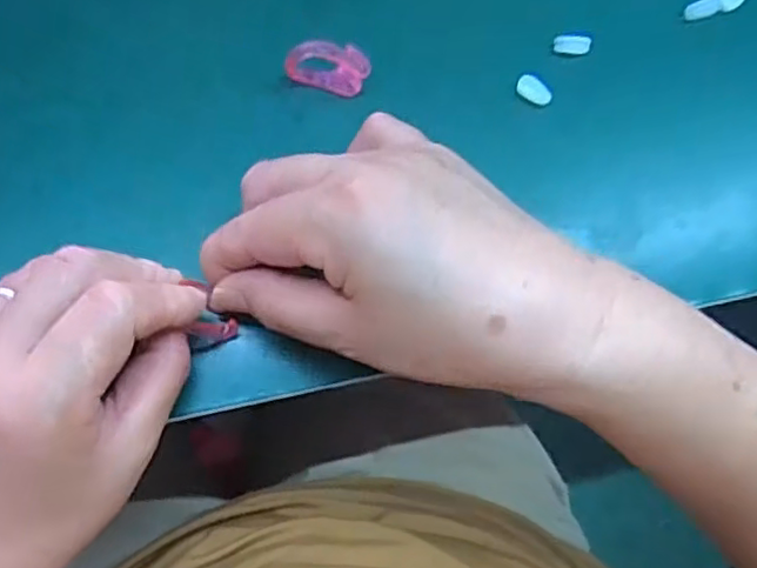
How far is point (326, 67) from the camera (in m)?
0.306
